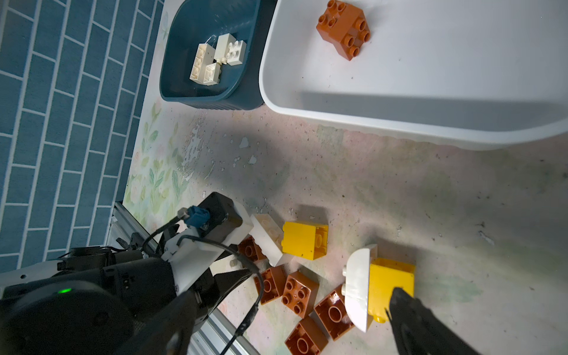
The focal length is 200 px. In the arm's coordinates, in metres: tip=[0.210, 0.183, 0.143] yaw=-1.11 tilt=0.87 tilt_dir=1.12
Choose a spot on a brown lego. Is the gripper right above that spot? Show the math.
Brown lego: pixel (300, 290)
Spot straight below the gripper: (353, 265)
Offset right in the image ≈ -0.060 m
Offset up in the image ≈ -0.031 m
Image right, in the arm's axes = (cos(yaw), sin(yaw)) = (cos(-1.11), sin(-1.11)) = (0.445, -0.896)
Image up, in the arm's axes = (-sin(yaw), cos(yaw)) = (0.896, 0.445)
Move = offset right × image right + offset up × image up = -0.060 × (0.445, -0.896) + (-0.031) × (0.896, 0.445) = (-0.054, 0.040) m
Goal = tip + move = (0.210, 0.183) + (-0.054, 0.040) = (0.156, 0.223) m
Distance to move = √((-0.054)² + 0.040²) = 0.067 m
Lined up (within 0.02 m)? 0.067 ≥ 0.02, so no
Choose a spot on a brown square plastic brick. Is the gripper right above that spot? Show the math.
Brown square plastic brick: pixel (330, 308)
Spot straight below the gripper: (353, 265)
Offset right in the image ≈ -0.029 m
Offset up in the image ≈ -0.043 m
Image right, in the arm's axes = (cos(yaw), sin(yaw)) = (cos(-1.11), sin(-1.11)) = (0.445, -0.896)
Image up, in the arm's axes = (-sin(yaw), cos(yaw)) = (0.896, 0.445)
Move = offset right × image right + offset up × image up = -0.029 × (0.445, -0.896) + (-0.043) × (0.896, 0.445) = (-0.051, 0.007) m
Goal = tip + move = (0.210, 0.183) + (-0.051, 0.007) = (0.159, 0.190) m
Distance to move = √((-0.051)² + 0.007²) = 0.051 m
Lined up (within 0.02 m)? 0.051 ≥ 0.02, so no
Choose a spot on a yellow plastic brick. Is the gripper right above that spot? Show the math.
Yellow plastic brick: pixel (304, 242)
Spot straight below the gripper: (353, 265)
Offset right in the image ≈ -0.048 m
Offset up in the image ≈ 0.016 m
Image right, in the arm's axes = (cos(yaw), sin(yaw)) = (cos(-1.11), sin(-1.11)) = (0.445, -0.896)
Image up, in the arm's axes = (-sin(yaw), cos(yaw)) = (0.896, 0.445)
Move = offset right × image right + offset up × image up = -0.048 × (0.445, -0.896) + 0.016 × (0.896, 0.445) = (-0.007, 0.050) m
Goal = tip + move = (0.210, 0.183) + (-0.007, 0.050) = (0.203, 0.233) m
Distance to move = √((-0.007)² + 0.050²) = 0.050 m
Lined up (within 0.02 m)? 0.050 ≥ 0.02, so no
